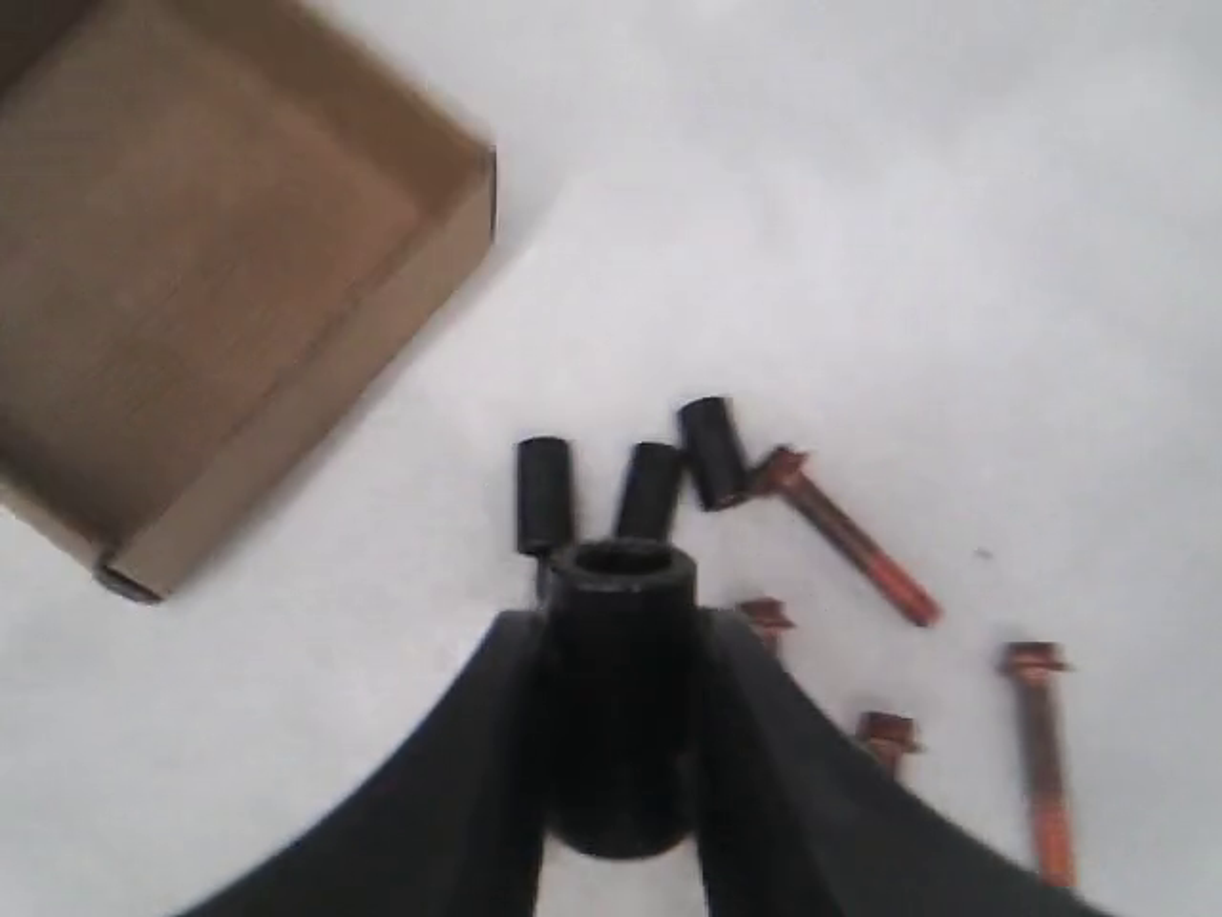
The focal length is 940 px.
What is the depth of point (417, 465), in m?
0.25
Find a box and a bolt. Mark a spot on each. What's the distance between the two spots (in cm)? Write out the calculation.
Box: pixel (239, 214), depth ≈ 24.9 cm
Bolt: pixel (778, 476), depth ≈ 25.4 cm
Offset in the image plane ≈ 15.8 cm
Depth offset = 25.4 - 24.9 = 0.5 cm
Total distance = √(offset in the image plane² + depth offset²) = √(15.8² + 0.5²) = 15.8 cm
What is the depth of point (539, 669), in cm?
10.3
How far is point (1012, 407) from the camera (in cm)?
26.7
